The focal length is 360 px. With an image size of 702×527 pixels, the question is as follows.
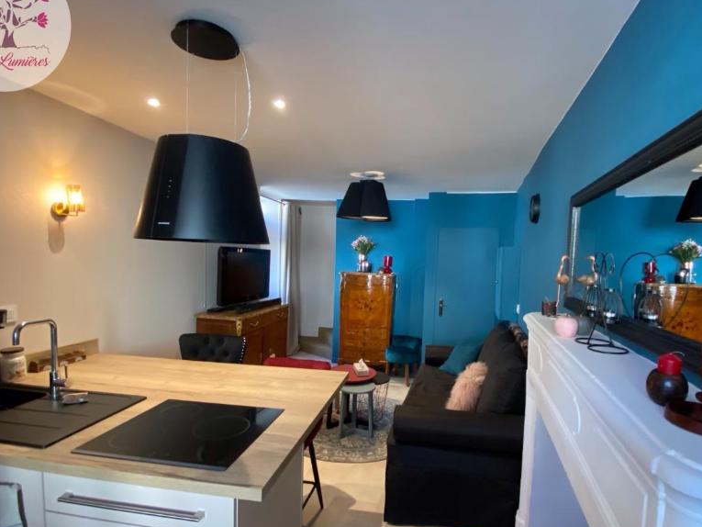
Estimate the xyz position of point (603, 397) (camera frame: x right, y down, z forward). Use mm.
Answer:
(541, 286, 712)

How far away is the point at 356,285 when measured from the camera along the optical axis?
4.77m

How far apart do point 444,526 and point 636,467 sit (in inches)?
71.2

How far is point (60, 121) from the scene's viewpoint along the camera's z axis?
2422mm

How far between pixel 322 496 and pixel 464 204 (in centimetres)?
367

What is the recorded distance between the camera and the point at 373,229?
5228 mm

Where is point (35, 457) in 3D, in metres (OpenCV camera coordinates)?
(-0.95, 0.60, 1.16)

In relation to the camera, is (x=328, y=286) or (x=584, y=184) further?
(x=328, y=286)

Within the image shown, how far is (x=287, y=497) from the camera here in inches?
56.9

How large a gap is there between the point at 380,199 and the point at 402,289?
1685 mm

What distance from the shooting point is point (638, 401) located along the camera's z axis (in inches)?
25.4

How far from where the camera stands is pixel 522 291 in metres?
3.37

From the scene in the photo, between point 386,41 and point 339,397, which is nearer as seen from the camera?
point 386,41

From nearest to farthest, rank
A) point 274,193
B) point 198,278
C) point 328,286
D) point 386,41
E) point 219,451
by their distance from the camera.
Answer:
point 219,451
point 386,41
point 198,278
point 274,193
point 328,286

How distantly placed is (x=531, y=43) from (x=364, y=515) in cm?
256

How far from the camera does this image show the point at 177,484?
1.03m

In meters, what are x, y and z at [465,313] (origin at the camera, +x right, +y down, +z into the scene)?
(1.50, 0.66, 4.49)

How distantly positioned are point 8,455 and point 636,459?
168 cm

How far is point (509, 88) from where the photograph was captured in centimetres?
186

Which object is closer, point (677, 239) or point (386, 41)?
point (677, 239)

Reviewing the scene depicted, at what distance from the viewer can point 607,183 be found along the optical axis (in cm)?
132

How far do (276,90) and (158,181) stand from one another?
1.07m

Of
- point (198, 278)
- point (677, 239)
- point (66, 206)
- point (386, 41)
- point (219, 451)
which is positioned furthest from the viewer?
point (198, 278)
